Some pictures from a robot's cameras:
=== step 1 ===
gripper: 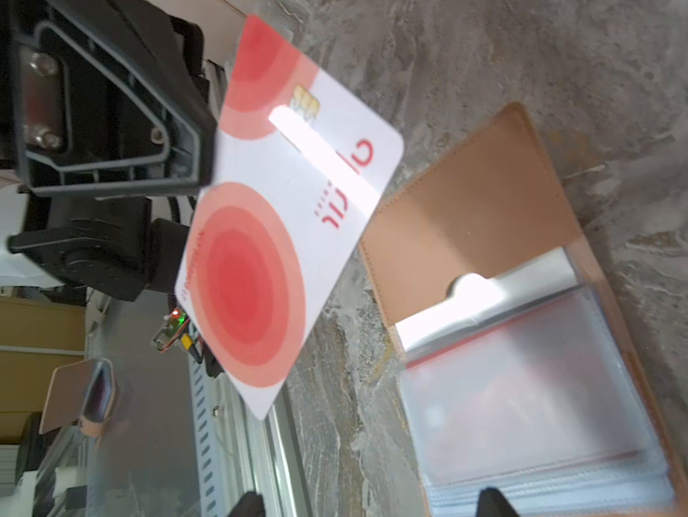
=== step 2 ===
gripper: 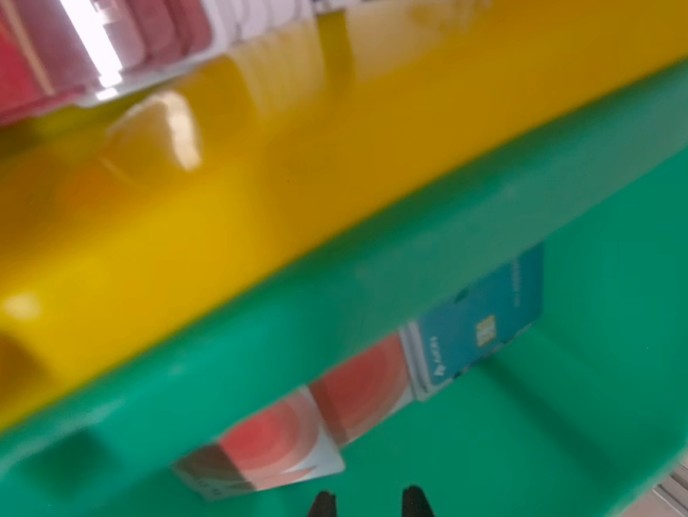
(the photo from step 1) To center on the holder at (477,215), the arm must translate right.
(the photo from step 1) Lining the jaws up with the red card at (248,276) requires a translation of 3 cm left and 4 cm up.
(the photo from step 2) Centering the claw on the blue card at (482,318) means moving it 4 cm right and 2 cm up.
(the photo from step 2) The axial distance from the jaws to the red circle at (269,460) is 3 cm.
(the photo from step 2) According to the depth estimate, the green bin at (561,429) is 13 cm from the camera.
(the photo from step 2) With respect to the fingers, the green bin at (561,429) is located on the right.
